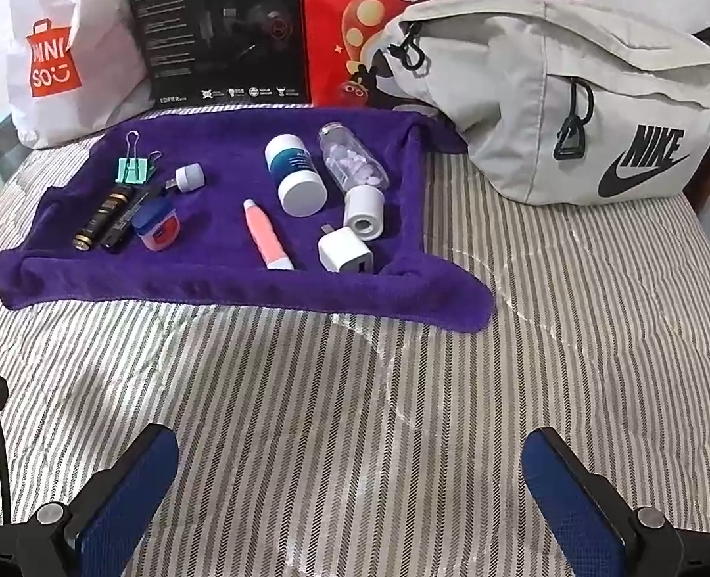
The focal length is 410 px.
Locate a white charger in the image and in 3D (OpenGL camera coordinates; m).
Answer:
[346,252], at (-0.005, 0.023, -0.259)

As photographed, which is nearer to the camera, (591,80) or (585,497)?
(585,497)

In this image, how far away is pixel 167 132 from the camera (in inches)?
14.90

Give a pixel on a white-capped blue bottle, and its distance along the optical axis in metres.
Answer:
(294, 173), 0.295 metres

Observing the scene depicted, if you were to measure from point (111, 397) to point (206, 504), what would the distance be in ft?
0.33

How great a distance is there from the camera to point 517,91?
25.8 cm

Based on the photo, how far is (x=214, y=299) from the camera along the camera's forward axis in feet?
0.86

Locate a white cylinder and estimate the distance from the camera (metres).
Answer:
(363, 210), 0.282 metres

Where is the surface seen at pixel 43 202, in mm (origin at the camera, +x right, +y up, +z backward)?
(-293, 87, -292)

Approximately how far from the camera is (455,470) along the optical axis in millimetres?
203

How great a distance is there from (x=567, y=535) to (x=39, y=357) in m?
0.35

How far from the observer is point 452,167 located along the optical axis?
36.6 centimetres

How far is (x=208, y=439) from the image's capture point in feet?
0.70

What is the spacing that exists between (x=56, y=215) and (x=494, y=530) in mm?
425

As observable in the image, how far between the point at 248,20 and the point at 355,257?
0.32m

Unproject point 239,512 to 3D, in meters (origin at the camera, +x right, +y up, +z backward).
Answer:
(-0.063, -0.121, -0.189)

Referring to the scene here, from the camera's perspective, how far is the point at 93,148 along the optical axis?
363 mm

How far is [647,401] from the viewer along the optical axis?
0.721 feet

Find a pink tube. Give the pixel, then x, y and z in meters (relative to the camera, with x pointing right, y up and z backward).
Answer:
(266, 232), at (-0.065, 0.042, -0.292)

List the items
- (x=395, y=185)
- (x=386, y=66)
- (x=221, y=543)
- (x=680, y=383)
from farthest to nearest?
(x=386, y=66) > (x=395, y=185) > (x=680, y=383) > (x=221, y=543)

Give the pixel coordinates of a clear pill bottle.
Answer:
(353, 156)

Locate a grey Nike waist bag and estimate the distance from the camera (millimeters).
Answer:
(572, 102), 249 millimeters

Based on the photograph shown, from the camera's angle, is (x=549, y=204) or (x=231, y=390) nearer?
(x=231, y=390)
